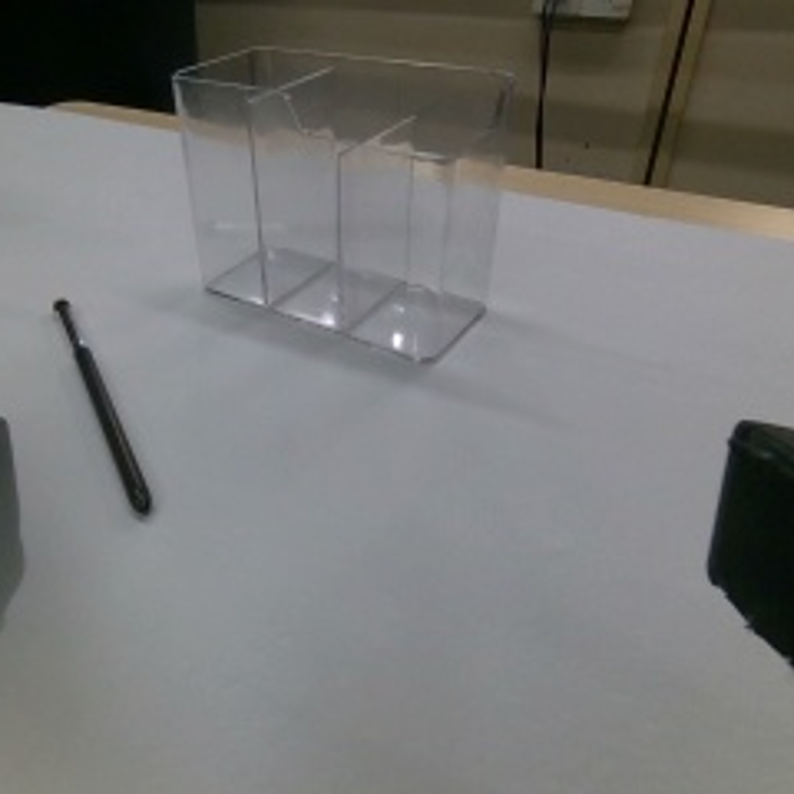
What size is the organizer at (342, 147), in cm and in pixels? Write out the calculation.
Actual size ≈ 13.2 cm
Edge pixels: (189, 188), (495, 219)
Apparent size = √((495 − 189)² + (219 − 188)²) = 308 px
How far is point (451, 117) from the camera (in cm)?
28.7
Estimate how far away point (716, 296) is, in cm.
32.6
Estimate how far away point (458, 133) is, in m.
0.286
